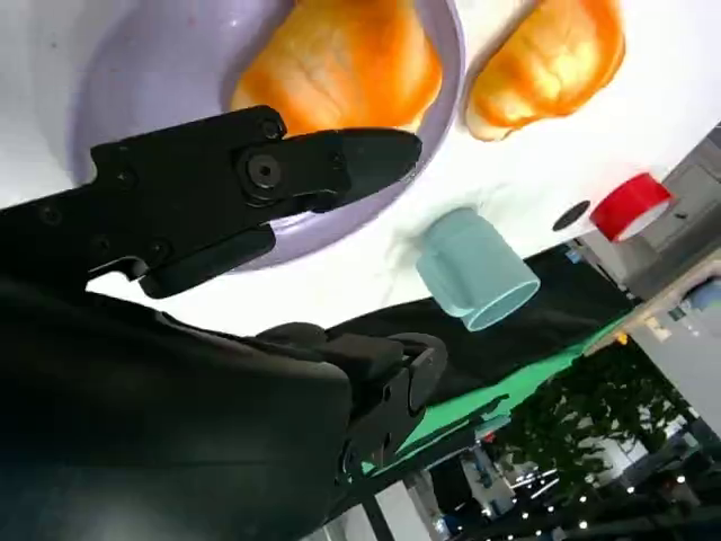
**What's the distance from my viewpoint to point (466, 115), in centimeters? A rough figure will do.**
The depth is 29 cm.

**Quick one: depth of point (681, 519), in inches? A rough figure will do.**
It's roughly 157 in from the lens.

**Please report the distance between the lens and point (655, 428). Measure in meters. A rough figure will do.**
Looks like 3.82 m.

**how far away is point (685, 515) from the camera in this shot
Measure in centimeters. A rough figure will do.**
It's 397 cm away.

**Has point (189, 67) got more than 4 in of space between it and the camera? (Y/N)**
Y.

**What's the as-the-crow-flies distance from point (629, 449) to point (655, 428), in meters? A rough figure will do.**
Looks like 0.34 m.

